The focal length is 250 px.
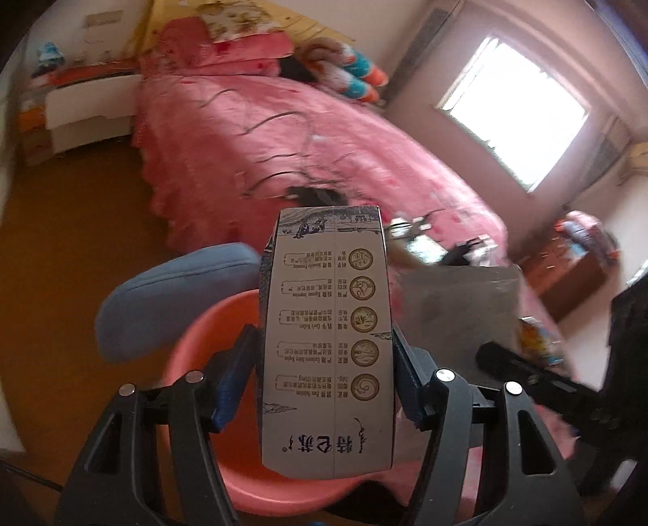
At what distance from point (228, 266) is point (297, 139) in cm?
50.9

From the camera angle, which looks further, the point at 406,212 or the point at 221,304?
the point at 406,212

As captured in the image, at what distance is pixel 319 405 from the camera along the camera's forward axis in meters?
0.084

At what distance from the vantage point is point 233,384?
0.077 m

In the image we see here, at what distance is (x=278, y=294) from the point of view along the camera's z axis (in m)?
0.107

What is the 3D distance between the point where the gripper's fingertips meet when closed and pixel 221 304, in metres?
0.120

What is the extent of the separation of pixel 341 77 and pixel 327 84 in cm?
13.1

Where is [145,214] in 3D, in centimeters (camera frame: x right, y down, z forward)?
(-68.7, -19.6, 78.9)

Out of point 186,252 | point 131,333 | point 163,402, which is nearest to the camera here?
point 163,402

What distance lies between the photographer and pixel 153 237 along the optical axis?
2.453 ft

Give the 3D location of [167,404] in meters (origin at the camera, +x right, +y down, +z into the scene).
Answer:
(-0.051, 0.047, 0.061)

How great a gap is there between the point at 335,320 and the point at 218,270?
0.746ft

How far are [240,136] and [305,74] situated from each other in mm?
1365

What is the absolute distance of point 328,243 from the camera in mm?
116

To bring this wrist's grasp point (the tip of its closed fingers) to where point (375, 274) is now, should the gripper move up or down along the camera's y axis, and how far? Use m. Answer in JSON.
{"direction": "up", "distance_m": 0.030}

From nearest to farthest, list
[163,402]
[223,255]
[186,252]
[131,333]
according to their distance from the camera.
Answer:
[163,402] → [131,333] → [223,255] → [186,252]

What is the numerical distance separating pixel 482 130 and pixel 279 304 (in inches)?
120.01

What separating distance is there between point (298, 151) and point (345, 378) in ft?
1.950

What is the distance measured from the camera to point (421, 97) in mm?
2215

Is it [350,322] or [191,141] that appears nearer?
[350,322]

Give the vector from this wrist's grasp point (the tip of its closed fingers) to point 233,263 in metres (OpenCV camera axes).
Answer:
(-0.110, -0.036, 0.173)

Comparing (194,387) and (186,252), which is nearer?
(194,387)

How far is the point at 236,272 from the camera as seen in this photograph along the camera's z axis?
1.002 feet

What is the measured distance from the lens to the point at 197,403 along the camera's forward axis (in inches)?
2.41

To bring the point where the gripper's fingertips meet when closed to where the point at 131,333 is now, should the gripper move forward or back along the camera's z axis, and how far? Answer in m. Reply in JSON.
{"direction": "forward", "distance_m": 0.075}

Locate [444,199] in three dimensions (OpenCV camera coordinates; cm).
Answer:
(48.9, -25.5, 87.1)

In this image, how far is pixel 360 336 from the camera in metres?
0.093
